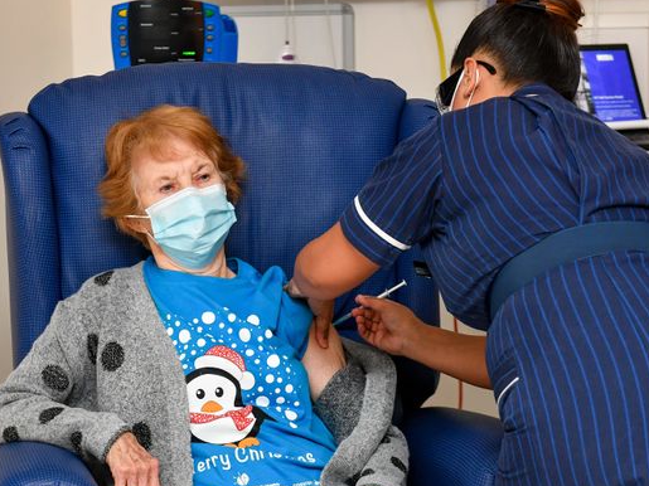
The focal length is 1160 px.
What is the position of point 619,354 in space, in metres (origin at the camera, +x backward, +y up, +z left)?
(-1.34, -0.13, -0.34)

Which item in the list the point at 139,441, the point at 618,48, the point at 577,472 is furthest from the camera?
the point at 618,48

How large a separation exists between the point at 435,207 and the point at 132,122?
0.58 m

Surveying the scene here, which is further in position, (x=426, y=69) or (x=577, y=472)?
(x=426, y=69)

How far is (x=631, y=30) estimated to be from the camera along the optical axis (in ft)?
10.6

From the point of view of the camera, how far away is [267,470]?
1667mm

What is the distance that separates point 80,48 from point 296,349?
1830 mm

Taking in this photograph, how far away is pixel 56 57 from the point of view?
3225mm

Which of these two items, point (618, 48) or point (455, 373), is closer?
point (455, 373)

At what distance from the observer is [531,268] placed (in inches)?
56.2

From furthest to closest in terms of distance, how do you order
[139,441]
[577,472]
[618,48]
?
[618,48]
[139,441]
[577,472]

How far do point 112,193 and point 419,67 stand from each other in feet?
5.55

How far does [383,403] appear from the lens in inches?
69.6

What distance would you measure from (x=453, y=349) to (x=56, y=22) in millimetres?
1857

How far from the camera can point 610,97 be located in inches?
122

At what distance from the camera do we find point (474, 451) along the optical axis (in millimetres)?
1643

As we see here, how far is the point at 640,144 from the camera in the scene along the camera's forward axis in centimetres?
285

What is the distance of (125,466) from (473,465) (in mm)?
478

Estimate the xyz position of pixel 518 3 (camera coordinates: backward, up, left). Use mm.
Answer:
(-1584, 327, -264)

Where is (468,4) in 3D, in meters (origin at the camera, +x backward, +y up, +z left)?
(-3.34, 0.69, -0.41)

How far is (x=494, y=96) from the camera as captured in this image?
159 cm

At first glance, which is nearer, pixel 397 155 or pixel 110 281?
pixel 397 155

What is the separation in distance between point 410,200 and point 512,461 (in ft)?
1.16
